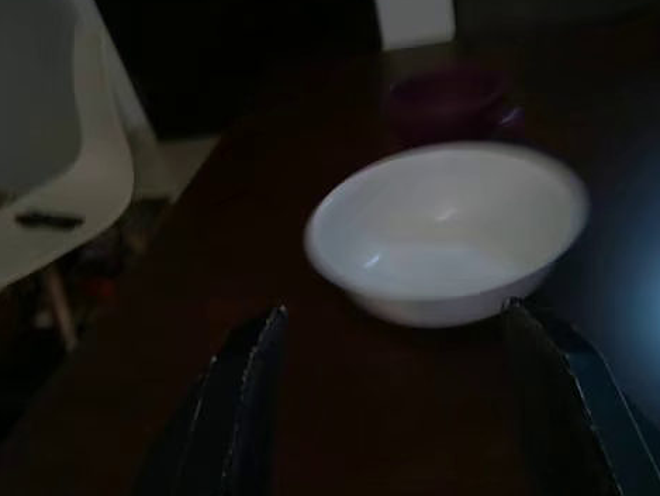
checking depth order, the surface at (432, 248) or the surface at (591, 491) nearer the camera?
Comparing the surface at (432, 248) and the surface at (591, 491), the smaller distance from the camera belongs to the surface at (591, 491).
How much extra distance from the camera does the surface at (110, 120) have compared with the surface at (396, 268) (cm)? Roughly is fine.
Seen from the camera, the surface at (110, 120) lies further off than the surface at (396, 268) by about 82 cm.
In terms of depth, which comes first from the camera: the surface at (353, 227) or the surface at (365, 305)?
Between the surface at (365, 305) and the surface at (353, 227), the nearer to the camera turns out to be the surface at (365, 305).
